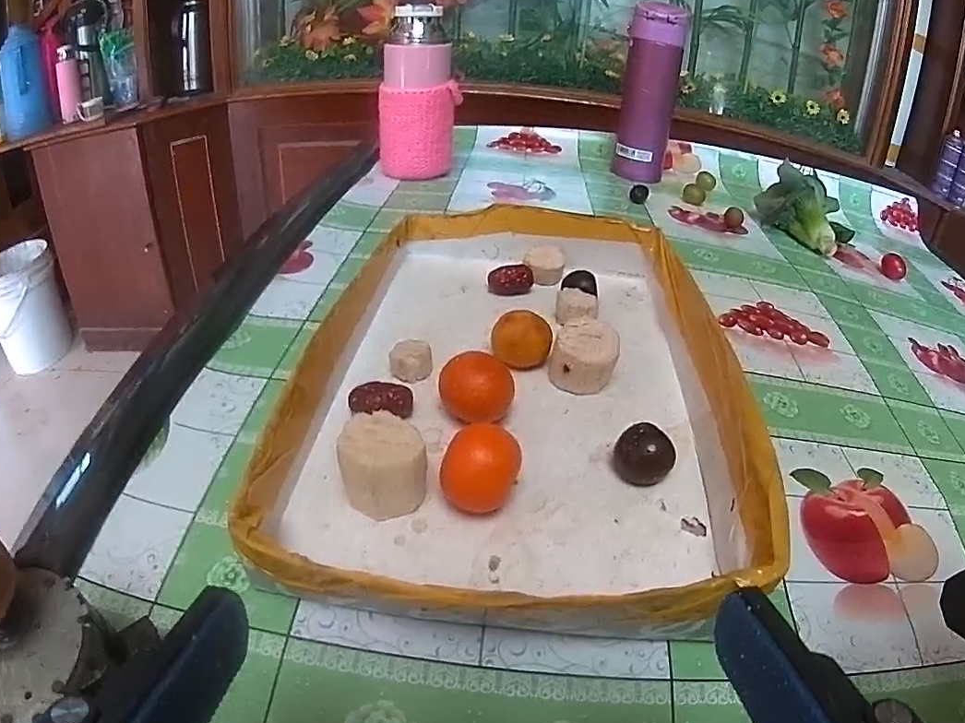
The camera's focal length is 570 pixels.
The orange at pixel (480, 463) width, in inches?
1.1
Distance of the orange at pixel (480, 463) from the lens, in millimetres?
210
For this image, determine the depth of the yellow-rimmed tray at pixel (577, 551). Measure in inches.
8.4
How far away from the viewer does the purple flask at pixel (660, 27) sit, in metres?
0.476
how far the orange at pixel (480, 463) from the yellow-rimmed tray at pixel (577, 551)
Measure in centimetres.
5.2
